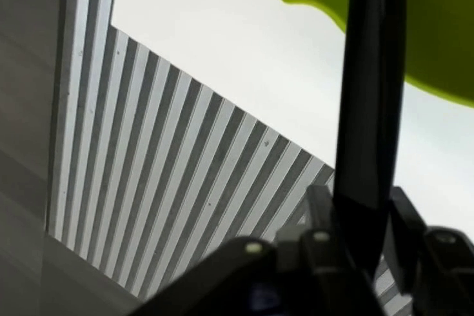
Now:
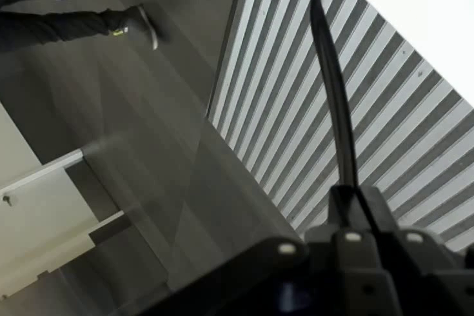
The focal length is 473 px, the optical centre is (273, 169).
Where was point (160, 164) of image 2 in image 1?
out of view
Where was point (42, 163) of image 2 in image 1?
out of view
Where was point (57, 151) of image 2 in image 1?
out of view
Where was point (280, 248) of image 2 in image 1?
on the gripper
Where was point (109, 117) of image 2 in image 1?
out of view
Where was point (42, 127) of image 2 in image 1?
out of view
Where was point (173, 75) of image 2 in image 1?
out of view
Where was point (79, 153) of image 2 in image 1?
out of view
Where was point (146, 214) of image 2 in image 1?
out of view
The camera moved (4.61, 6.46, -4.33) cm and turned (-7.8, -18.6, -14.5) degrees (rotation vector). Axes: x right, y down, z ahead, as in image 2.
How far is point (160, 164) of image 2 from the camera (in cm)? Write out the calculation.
In image 1: out of view, so can't triangulate
Depth ≈ 333.5 cm
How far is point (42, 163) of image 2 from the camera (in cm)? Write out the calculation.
In image 1: out of view, so can't triangulate
Depth ≈ 500.1 cm
